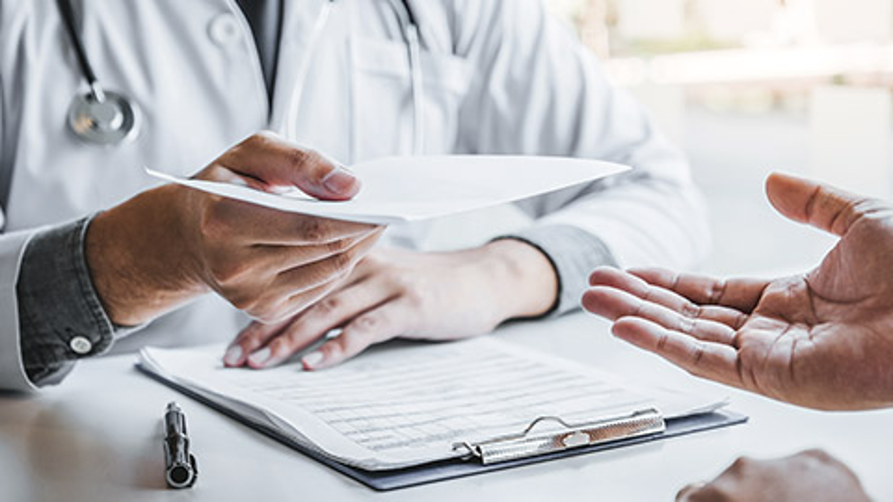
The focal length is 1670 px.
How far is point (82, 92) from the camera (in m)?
1.202
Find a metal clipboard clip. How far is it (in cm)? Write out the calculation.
Location: (564, 435)
Edge pixels: (454, 449), (663, 421)
Size in pixels = √((663 − 454)² + (449 − 421)²) = 211 px
True size ≈ 11.4 cm
Depth = focal length × true size ÷ size in pixels = 1670 × 11.4 ÷ 211 = 90.2 cm
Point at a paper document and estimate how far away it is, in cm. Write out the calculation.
Location: (413, 395)
Edge pixels: (146, 367), (715, 406)
Size in pixels = √((715 − 146)² + (406 − 367)²) = 570 px
True size ≈ 34.2 cm
Depth = focal length × true size ÷ size in pixels = 1670 × 34.2 ÷ 570 = 100.2 cm
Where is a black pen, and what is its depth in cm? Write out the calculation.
Location: (177, 450)
Edge pixels: (172, 402), (181, 488)
Size in pixels = √((181 − 172)² + (488 − 402)²) = 86 px
True size ≈ 4.5 cm
Depth = focal length × true size ÷ size in pixels = 1670 × 4.5 ÷ 86 = 87.4 cm
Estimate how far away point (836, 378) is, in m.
0.889
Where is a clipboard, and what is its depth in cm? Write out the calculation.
Location: (499, 449)
Edge pixels: (142, 370), (745, 421)
Size in pixels = √((745 − 142)² + (421 − 370)²) = 605 px
True size ≈ 32.7 cm
Depth = focal length × true size ÷ size in pixels = 1670 × 32.7 ÷ 605 = 90.3 cm
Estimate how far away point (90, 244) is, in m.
1.047
